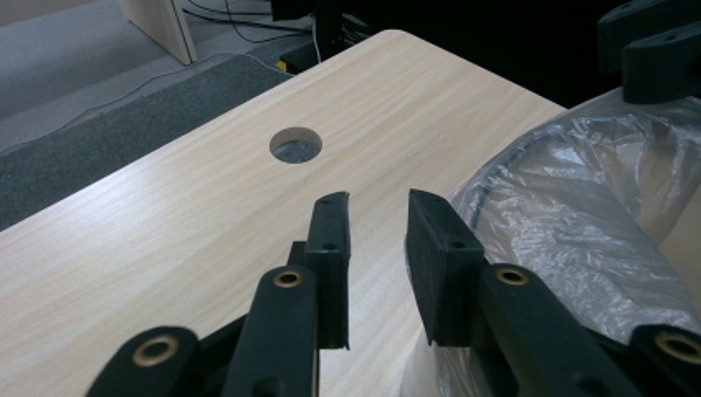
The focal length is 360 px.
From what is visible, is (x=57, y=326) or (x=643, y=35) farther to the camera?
(x=57, y=326)

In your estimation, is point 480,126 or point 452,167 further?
point 480,126

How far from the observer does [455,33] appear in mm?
1119

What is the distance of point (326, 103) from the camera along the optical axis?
387 millimetres

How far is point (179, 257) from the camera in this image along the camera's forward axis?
0.877ft

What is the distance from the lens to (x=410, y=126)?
0.368 metres

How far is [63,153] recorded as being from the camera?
1187mm

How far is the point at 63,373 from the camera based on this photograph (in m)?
0.217

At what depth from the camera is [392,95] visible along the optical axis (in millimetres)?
401

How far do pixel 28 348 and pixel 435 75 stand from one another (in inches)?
17.30

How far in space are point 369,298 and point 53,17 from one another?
2.259 meters

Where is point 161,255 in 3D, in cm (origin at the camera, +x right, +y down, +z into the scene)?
(-14.2, 4.2, 26.8)

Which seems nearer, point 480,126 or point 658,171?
point 658,171

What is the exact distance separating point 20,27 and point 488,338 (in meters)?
2.359

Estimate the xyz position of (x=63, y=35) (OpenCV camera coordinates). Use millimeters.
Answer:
(-1310, -750, 1627)

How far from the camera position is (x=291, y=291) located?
68 millimetres

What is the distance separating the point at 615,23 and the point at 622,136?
0.051 metres

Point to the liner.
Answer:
(571, 224)
